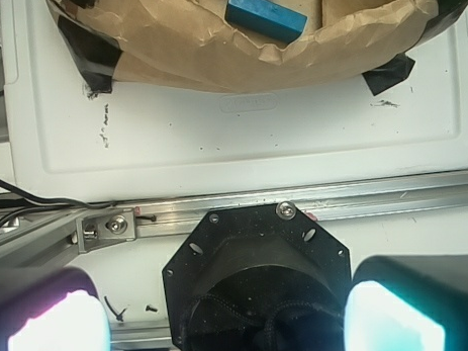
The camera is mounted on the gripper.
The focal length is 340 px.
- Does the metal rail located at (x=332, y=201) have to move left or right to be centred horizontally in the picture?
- left
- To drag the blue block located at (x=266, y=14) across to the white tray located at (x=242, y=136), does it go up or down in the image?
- down
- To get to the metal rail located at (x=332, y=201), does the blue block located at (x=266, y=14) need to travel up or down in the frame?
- down
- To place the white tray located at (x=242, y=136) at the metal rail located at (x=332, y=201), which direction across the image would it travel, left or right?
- right
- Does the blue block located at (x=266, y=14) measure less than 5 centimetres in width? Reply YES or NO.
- YES
